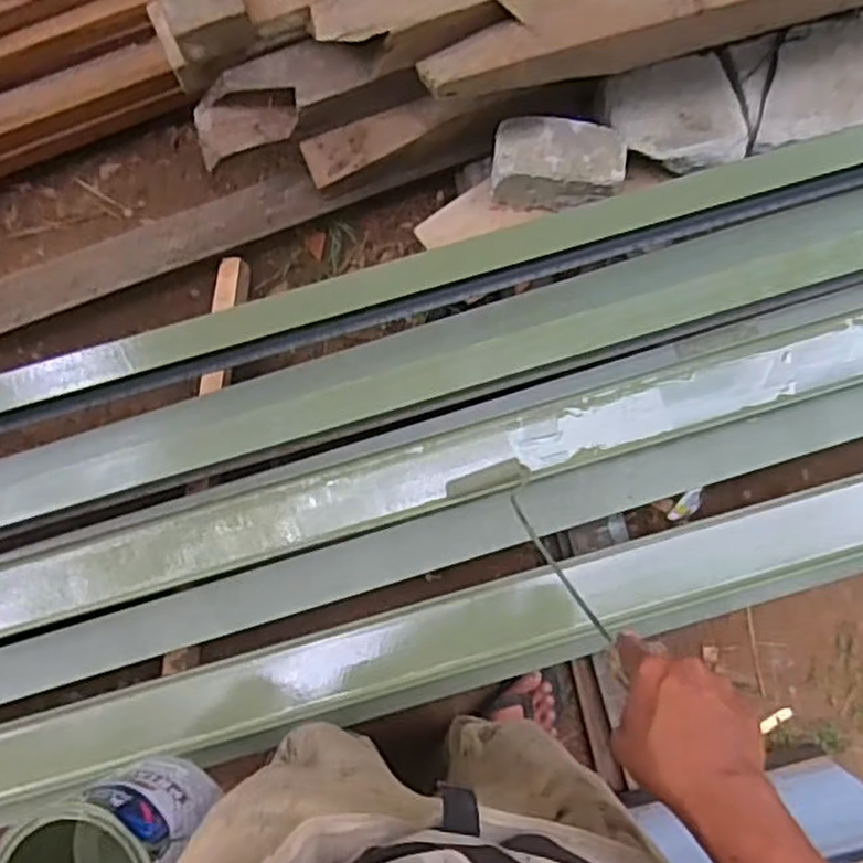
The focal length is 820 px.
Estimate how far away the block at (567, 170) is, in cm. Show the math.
Endpoints: (492, 164), (626, 164)
True span ~ 21.0 cm
Apparent span = 626 - 492 = 134 px
Distance from the camera = focal length * true span / apparent span = 820 * 21.0 / 134 = 128.5 cm
